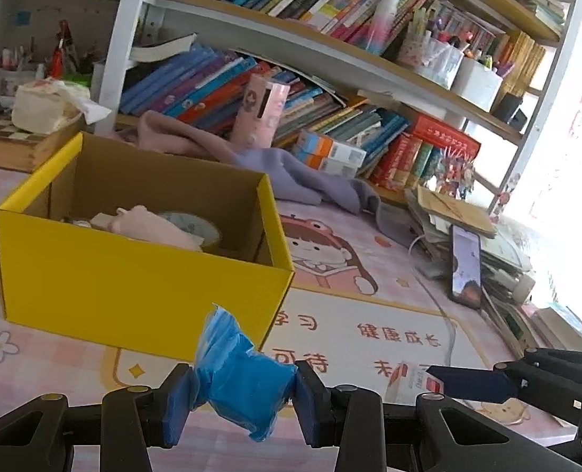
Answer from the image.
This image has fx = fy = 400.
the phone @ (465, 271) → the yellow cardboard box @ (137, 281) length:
59 cm
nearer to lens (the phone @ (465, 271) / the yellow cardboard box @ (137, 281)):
the yellow cardboard box
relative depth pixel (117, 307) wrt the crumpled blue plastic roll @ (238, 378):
16 cm
